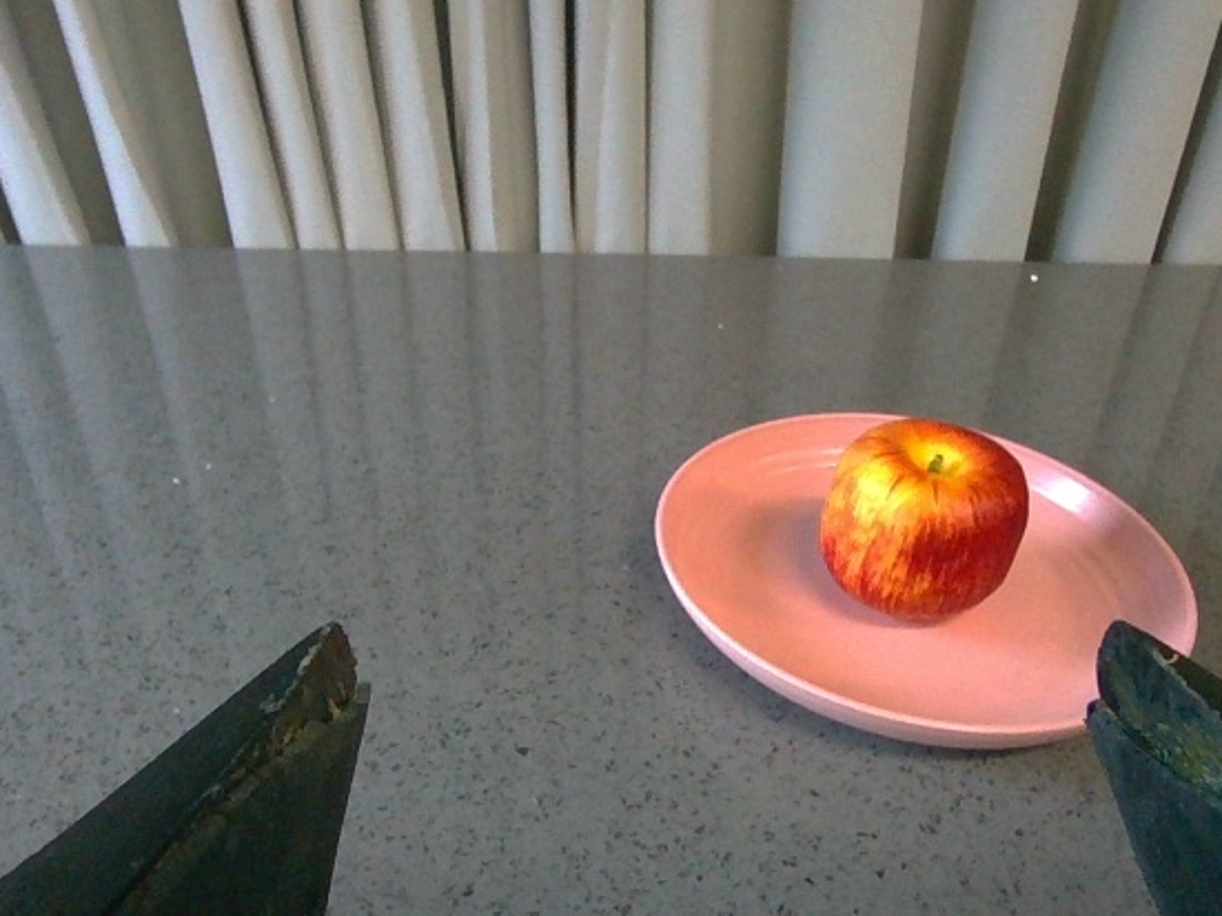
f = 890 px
[request] Measure the width of the apple near (923, 517) from the image. A rough figure will do. Spell it out.
[reply] sixty-six millimetres
[request] Give the depth of the apple near (923, 517) relative to the camera. A rough figure will do. Spell it out.
[reply] two hundred ninety-two millimetres
[request] Could you tell me how far apart the plate near (766, 604) and the apple near (923, 517) really are? A rough figure will do. Spell it out.
[reply] seventy-four millimetres
